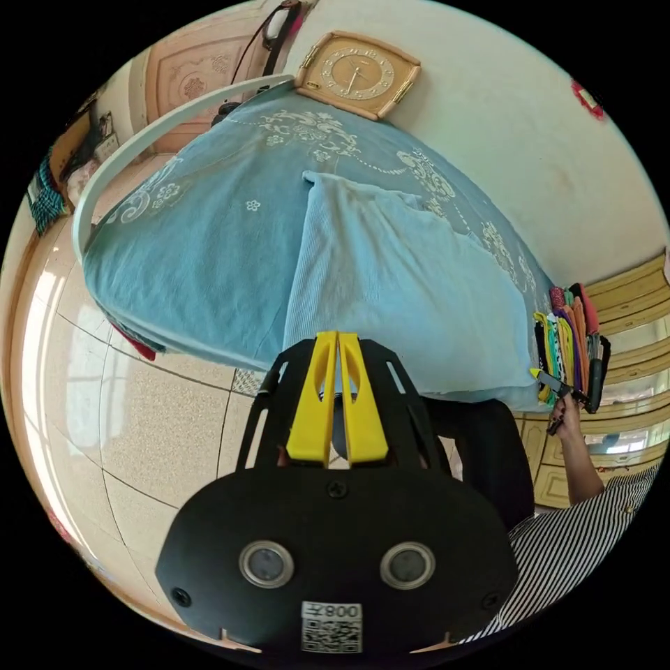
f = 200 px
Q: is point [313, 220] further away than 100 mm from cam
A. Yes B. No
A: A
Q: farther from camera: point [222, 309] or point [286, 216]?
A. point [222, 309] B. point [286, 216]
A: B
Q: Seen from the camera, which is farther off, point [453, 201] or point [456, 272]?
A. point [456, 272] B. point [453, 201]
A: B
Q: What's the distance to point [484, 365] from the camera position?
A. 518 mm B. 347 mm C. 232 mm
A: B
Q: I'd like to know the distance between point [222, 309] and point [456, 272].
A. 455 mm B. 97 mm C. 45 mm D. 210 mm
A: A
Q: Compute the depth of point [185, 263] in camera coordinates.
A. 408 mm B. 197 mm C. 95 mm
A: B
